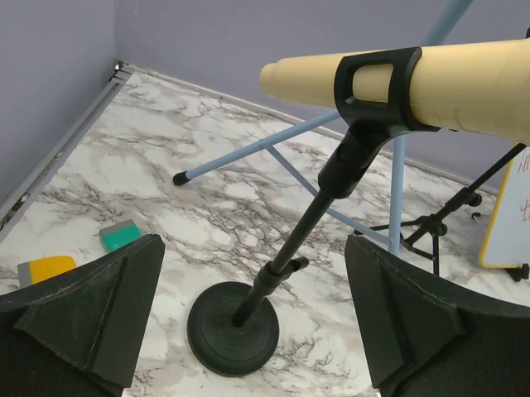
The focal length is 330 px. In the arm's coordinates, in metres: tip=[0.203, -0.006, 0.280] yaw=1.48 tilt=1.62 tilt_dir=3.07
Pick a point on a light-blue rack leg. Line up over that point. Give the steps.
Light-blue rack leg: at (179, 178)
Going straight down, the gripper lands at: (179, 387)
Offset right in the image ≈ -0.055 m
Offset up in the image ≈ 0.281 m
Image right, in the arm's axes = (cos(yaw), sin(yaw)) = (cos(1.48), sin(1.48)) = (0.091, 0.996)
Image up, in the arm's axes = (-sin(yaw), cos(yaw)) = (-0.996, 0.091)
Move = offset right × image right + offset up × image up = -0.055 × (0.091, 0.996) + 0.281 × (-0.996, 0.091) = (-0.285, -0.029) m
New position = tip + move = (0.203, -0.006) + (-0.285, -0.029) = (-0.082, -0.035) m
Distance to move = √((-0.285)² + (-0.029)²) = 0.286 m
Lined up before moving (within 0.02 m)? 0.286 ≥ 0.02, so no
